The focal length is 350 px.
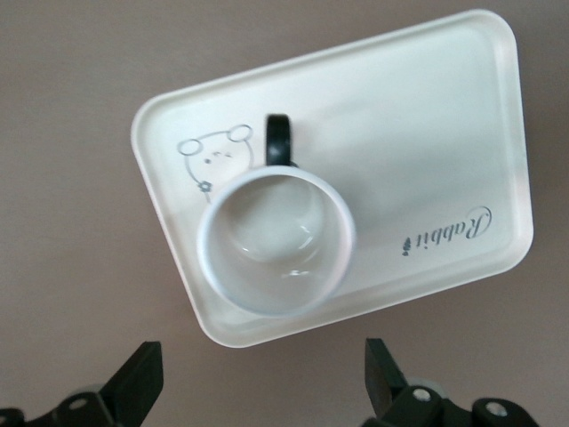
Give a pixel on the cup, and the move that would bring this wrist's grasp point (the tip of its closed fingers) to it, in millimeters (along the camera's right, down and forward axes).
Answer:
(276, 241), offset (1, -41, 132)

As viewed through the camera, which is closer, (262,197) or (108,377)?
(262,197)

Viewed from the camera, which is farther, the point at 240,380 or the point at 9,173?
the point at 240,380

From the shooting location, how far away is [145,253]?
11.42 inches

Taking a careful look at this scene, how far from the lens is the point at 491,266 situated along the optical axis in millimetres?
317

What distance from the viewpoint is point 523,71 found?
0.282 meters

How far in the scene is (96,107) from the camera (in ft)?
0.858

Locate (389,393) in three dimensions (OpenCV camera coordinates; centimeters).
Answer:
(3.4, 5.9, 11.4)

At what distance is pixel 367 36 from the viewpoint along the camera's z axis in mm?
267

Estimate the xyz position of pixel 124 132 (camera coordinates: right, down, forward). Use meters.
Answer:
(-0.127, -0.066, 0.268)

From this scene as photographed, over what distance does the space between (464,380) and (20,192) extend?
17.30 inches

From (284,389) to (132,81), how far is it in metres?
0.301

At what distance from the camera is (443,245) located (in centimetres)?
31.1

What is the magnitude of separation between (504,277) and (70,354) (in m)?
0.405

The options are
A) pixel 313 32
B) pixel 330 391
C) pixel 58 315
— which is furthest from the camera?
pixel 330 391

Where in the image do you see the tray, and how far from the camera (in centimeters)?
(427, 133), 28.6 centimeters

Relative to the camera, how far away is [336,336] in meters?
0.323

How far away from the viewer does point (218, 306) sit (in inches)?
11.96
